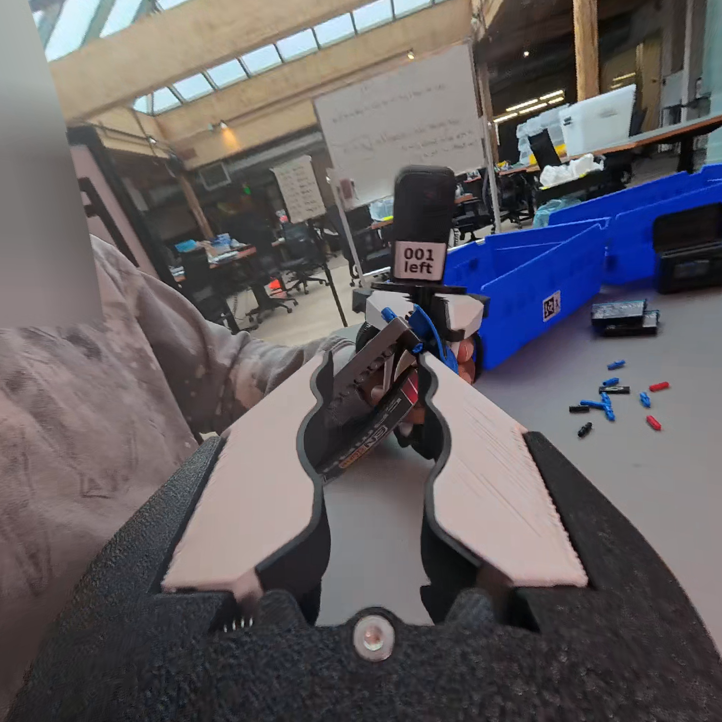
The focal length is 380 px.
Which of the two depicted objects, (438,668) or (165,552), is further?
(165,552)

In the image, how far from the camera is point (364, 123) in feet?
7.608

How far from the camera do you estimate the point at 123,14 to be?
5.487m

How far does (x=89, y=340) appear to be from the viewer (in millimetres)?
284

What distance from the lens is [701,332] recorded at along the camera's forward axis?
379mm

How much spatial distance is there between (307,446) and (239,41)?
614.6 centimetres

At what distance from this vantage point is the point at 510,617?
6.1 cm

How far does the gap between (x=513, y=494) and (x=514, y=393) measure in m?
0.336

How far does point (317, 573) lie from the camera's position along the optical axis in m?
0.073

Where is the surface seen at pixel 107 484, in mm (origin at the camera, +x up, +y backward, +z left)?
(-77, -234, 153)

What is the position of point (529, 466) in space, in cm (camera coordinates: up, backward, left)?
(-2.4, -8.1, -3.8)

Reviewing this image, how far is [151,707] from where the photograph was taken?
43 mm

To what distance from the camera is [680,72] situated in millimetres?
4929

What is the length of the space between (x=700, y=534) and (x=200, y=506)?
10.19 inches

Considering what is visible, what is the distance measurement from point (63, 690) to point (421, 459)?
306mm

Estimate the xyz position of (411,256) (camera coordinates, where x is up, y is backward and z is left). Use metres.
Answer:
(0.080, -0.309, -0.041)

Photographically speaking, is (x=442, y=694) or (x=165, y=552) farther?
(x=165, y=552)

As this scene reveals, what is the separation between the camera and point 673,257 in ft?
1.530

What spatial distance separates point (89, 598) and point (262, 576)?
2.6 centimetres

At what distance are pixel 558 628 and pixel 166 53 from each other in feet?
21.126
